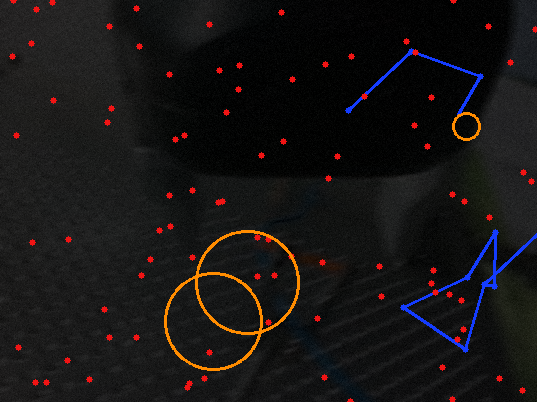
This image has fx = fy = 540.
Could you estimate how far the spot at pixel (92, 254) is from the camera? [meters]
0.381 metres
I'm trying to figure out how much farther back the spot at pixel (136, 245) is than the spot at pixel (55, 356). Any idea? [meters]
0.090 metres
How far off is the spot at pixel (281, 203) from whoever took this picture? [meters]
0.508 metres
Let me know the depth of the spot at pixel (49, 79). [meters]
0.536 metres
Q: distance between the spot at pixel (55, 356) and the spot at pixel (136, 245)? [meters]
0.110 metres
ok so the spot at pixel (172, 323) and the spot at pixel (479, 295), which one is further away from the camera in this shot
the spot at pixel (479, 295)
